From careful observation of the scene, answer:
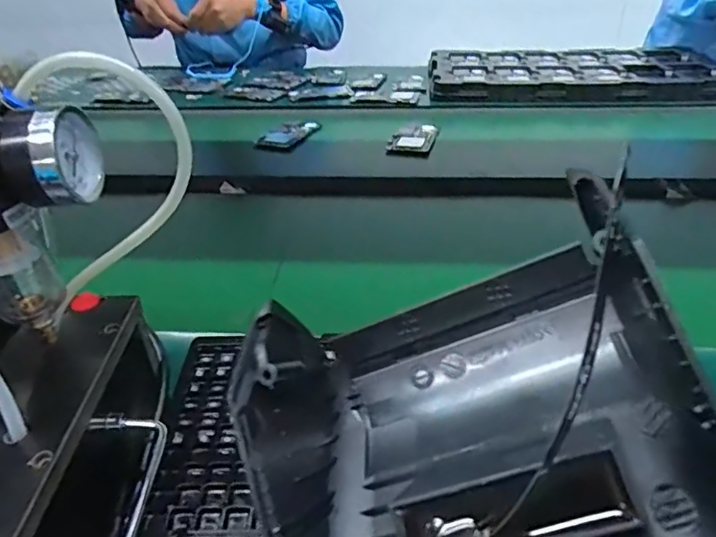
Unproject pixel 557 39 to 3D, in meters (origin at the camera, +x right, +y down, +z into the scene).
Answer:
(0.923, -1.059, 2.573)

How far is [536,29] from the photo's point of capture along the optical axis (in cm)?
255.2

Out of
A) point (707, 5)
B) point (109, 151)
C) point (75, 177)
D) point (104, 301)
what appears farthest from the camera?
point (707, 5)

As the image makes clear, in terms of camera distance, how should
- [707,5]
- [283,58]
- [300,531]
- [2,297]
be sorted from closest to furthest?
1. [300,531]
2. [2,297]
3. [707,5]
4. [283,58]

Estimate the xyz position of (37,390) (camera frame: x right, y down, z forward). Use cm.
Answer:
(-16.3, 6.2, 28.3)

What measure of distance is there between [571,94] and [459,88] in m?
0.199

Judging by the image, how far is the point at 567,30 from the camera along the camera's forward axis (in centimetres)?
248.5

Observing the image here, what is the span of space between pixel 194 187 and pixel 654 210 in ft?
1.918

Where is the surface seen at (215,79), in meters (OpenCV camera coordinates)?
(-0.318, -0.421, 1.239)

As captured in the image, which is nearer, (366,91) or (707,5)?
(366,91)

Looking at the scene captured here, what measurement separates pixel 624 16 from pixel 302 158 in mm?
2130

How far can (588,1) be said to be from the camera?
94.77 inches

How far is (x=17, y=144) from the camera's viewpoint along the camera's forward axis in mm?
213

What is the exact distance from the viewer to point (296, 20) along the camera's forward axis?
1.388m

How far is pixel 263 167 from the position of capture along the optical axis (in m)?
0.826

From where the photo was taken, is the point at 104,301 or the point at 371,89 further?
the point at 371,89

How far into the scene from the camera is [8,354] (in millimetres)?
304

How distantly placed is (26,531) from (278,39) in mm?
1428

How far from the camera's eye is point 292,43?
59.52 inches

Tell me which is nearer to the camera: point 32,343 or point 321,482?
point 321,482

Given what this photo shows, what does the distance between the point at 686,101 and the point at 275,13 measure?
915mm

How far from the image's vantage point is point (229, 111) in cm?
102.2

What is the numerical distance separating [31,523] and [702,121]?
125.0 cm
